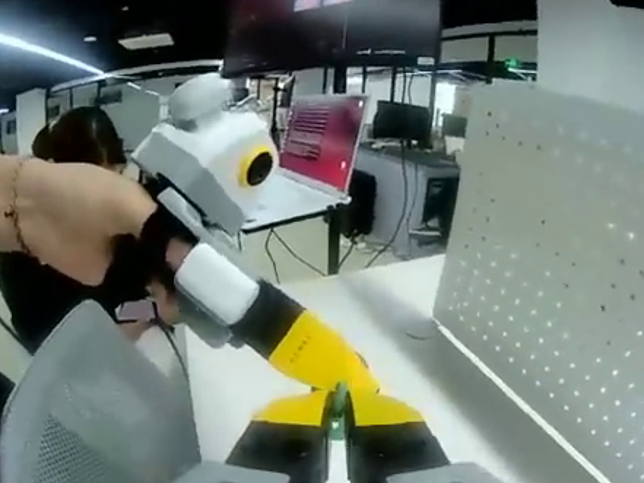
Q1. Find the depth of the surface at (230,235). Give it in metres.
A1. Estimated at 0.193 m.

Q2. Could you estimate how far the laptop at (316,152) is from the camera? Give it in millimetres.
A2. 766 mm, roughly.

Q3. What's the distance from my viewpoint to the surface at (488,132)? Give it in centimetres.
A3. Roughly 32.5 cm from the viewpoint.

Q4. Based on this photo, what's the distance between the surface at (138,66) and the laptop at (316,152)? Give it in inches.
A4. 229.0 in

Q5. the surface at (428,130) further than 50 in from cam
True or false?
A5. True.

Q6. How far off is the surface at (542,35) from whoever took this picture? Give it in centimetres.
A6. Its depth is about 175.6 cm.

